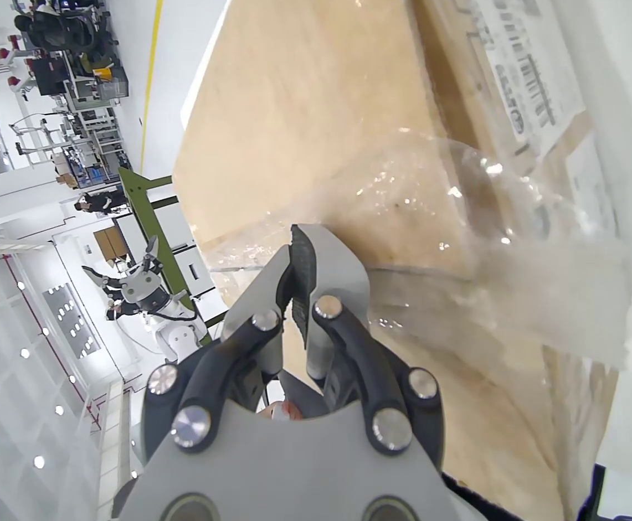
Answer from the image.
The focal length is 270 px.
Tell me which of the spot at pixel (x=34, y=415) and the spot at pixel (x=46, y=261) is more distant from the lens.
The spot at pixel (x=46, y=261) lies farther out.
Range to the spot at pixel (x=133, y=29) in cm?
Estimated at 233 cm.
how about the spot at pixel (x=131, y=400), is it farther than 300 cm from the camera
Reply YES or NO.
YES
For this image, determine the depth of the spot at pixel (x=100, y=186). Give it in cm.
It's roughly 490 cm from the lens.
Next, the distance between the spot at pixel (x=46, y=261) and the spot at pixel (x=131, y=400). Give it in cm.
They're about 355 cm apart.
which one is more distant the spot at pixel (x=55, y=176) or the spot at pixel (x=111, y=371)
The spot at pixel (x=111, y=371) sits farther back.
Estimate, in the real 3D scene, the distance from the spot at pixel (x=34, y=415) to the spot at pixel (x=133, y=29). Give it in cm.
Just about 628 cm.
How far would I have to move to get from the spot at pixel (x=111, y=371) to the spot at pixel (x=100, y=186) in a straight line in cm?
Close to 413 cm.
